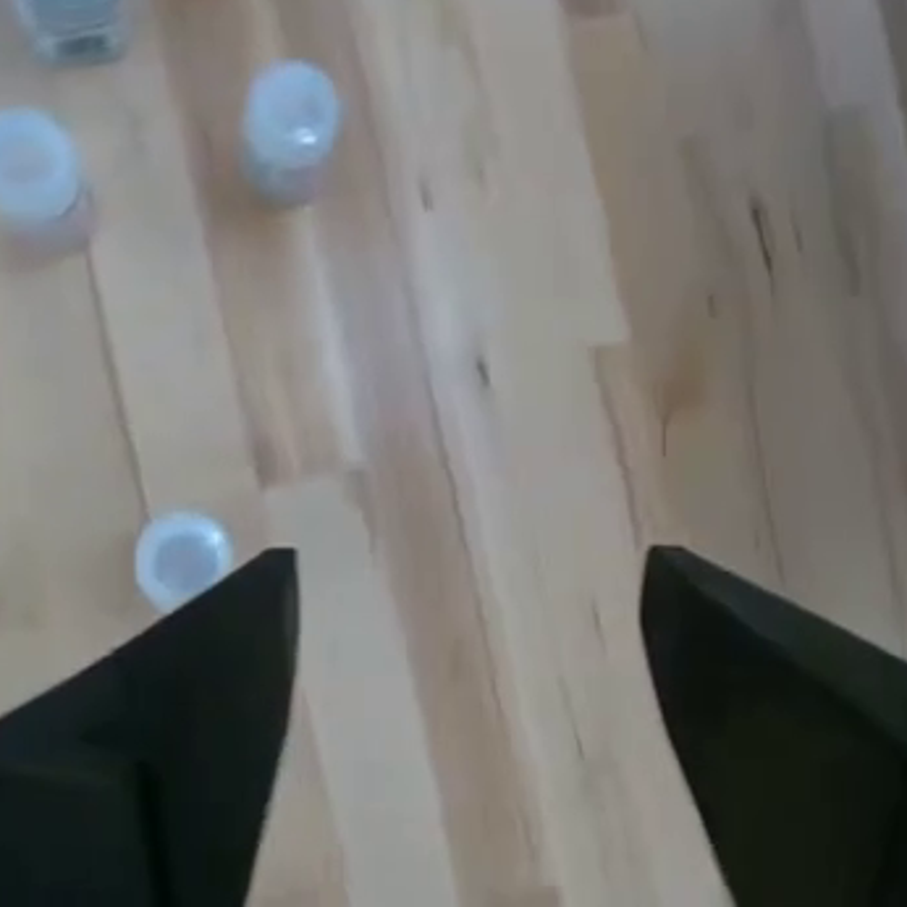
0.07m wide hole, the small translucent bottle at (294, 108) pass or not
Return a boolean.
True
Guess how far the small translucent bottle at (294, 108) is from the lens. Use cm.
29.0cm
